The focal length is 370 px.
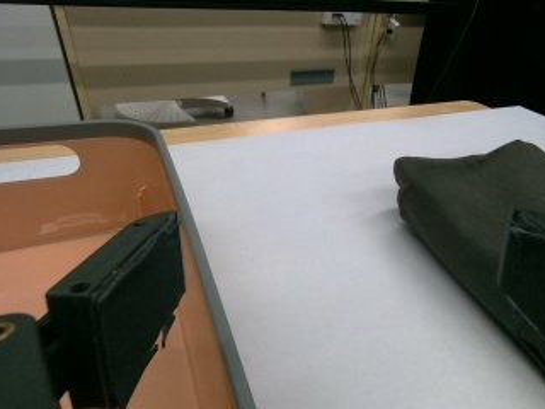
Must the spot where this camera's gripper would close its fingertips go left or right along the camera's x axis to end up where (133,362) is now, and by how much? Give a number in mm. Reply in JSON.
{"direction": "left", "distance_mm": 45}

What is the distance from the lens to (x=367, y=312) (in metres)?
0.24

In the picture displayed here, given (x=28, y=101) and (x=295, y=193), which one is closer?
(x=295, y=193)

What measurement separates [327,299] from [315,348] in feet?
0.13

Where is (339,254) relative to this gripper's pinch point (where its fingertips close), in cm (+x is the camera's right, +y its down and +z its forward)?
(3.4, 3.2, 17.4)

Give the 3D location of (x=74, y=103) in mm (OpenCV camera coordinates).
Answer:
(-665, -342, 1297)

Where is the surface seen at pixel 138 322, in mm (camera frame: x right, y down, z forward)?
(-26, 23, 75)

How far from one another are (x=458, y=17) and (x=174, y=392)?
1.52m

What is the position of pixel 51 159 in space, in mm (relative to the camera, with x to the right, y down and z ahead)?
(-227, -47, 400)

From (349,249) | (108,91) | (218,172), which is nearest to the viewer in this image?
(349,249)

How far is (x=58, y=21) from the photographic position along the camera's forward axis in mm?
1192

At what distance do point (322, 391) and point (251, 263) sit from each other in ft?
0.35

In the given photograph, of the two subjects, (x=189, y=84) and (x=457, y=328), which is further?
(x=189, y=84)

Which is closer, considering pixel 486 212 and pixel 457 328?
pixel 457 328

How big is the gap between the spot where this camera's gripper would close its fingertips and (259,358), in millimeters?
130

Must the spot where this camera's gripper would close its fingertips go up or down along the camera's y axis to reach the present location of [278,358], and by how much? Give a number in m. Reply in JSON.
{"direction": "down", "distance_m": 0.081}

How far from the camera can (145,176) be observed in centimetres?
27.6

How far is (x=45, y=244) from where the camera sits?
0.29 meters

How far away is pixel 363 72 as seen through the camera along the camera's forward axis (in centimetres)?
164.0

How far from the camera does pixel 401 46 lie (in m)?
1.63

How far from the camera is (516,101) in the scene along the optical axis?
1.36 metres

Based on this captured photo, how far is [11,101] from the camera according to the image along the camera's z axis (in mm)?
1230

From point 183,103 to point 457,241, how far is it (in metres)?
2.01

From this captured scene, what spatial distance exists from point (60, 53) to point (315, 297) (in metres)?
1.30

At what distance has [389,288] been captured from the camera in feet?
0.84

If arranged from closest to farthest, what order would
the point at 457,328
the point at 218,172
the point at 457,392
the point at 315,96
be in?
1. the point at 457,392
2. the point at 457,328
3. the point at 218,172
4. the point at 315,96

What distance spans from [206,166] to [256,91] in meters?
1.23
